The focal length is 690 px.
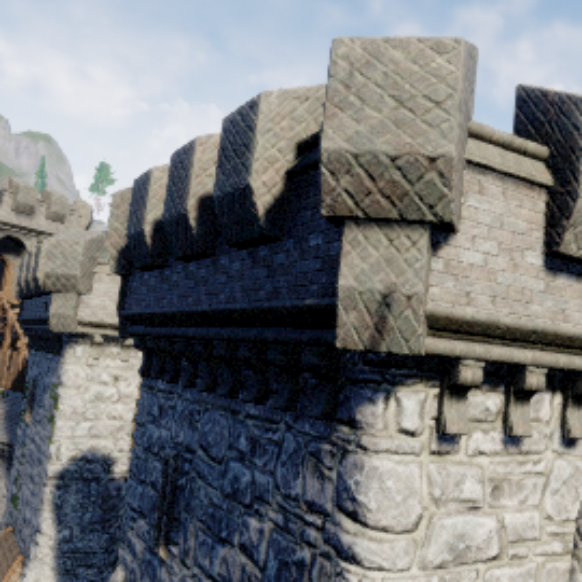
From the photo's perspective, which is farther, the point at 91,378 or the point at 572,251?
the point at 91,378

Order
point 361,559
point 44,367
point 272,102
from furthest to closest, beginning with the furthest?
point 44,367 → point 272,102 → point 361,559

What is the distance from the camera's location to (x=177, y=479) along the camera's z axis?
1273 cm

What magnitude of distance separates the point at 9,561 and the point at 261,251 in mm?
22954

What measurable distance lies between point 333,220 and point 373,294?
91 cm

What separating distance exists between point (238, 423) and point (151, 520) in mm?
4356

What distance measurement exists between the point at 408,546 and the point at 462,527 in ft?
2.48

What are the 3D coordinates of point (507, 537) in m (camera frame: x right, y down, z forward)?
(2.61, 2.95, 7.90)

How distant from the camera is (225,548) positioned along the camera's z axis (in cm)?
1038

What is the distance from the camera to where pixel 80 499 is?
82.5ft

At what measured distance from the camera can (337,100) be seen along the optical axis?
6.92 meters

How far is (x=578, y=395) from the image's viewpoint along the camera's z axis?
815cm

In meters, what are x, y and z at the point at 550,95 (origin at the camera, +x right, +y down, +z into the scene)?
(3.14, -2.35, 7.91)

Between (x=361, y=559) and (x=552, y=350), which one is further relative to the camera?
(x=552, y=350)

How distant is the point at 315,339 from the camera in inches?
307

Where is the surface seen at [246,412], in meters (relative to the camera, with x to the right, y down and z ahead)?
(-0.57, 1.79, 10.36)

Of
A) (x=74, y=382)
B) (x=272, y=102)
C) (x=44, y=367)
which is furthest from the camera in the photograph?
(x=44, y=367)

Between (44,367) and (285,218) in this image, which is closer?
(285,218)

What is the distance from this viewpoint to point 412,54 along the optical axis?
6.71 metres

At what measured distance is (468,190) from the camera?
723 cm

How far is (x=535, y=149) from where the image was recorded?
7.70 m

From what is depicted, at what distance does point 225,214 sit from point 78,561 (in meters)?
19.3

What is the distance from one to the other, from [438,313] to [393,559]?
2674 mm
